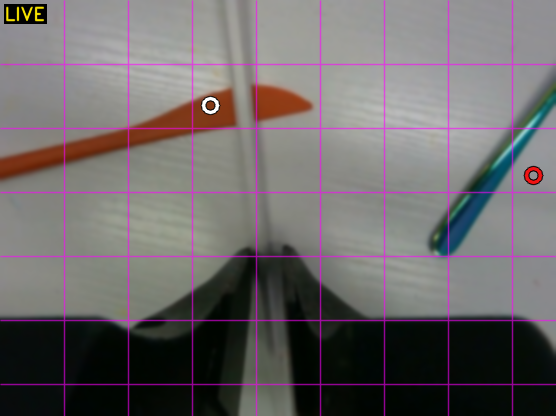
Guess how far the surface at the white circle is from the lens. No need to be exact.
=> 14 cm from the camera.
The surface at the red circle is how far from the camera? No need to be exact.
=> Its depth is about 14 cm.
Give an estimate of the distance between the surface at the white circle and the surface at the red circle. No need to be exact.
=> Somewhere around 13 cm.
